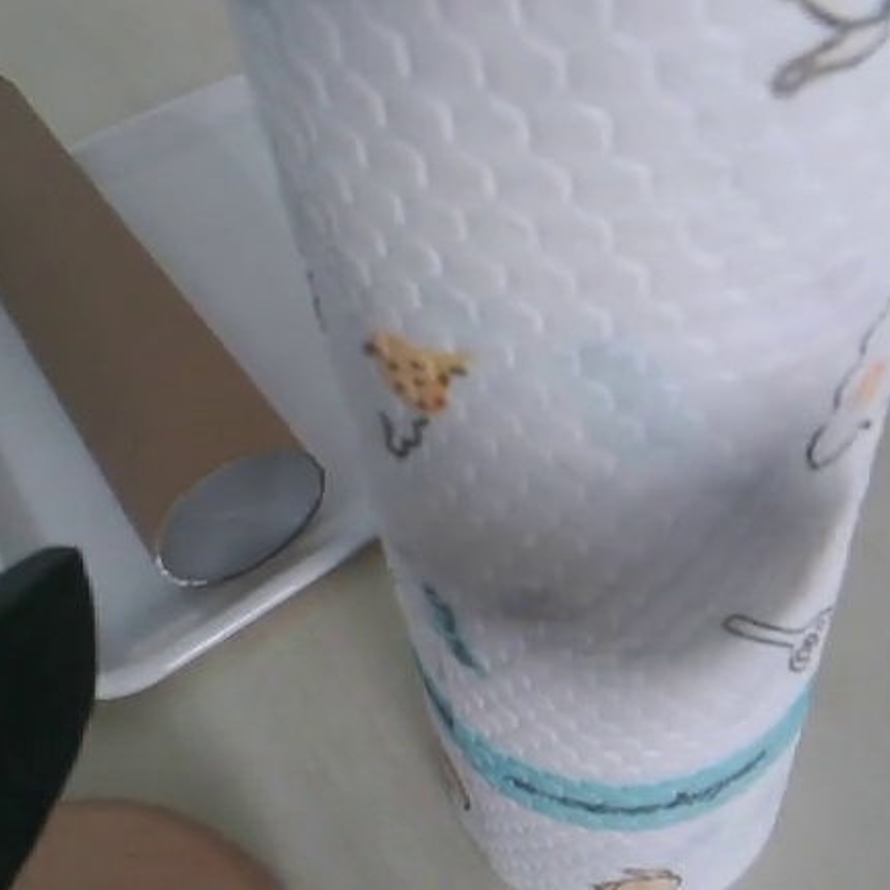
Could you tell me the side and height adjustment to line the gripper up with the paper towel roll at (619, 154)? 0.4 inches right, then 2.3 inches up.
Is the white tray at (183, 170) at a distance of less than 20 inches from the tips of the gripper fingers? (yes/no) Yes.
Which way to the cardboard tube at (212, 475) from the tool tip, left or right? Left.
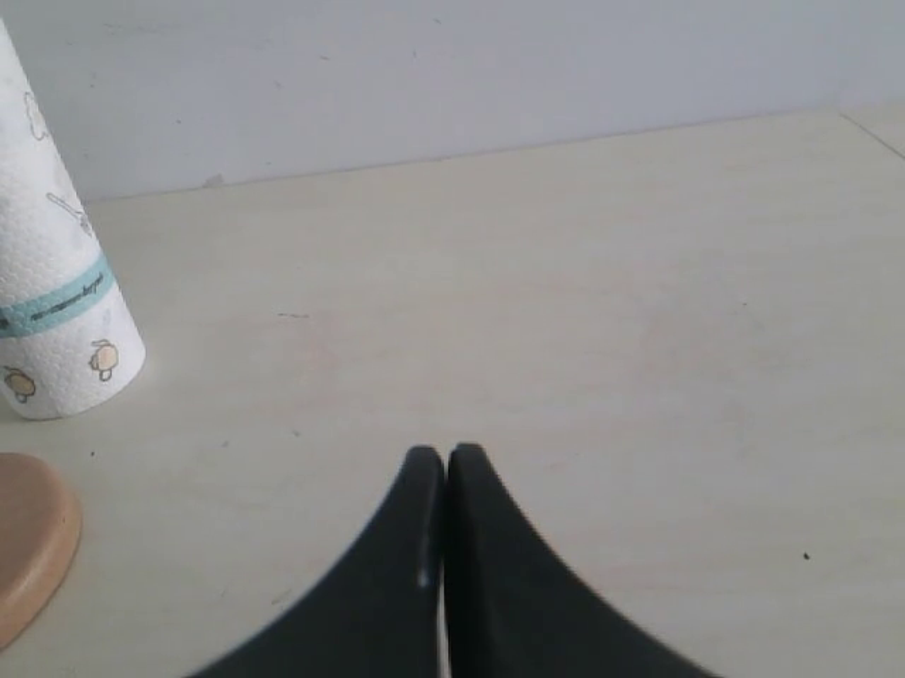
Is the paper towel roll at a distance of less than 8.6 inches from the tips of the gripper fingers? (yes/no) No.
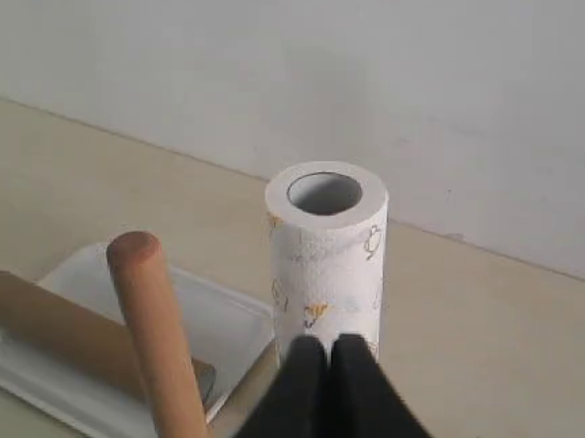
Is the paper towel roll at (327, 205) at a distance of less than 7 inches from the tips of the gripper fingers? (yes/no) No.
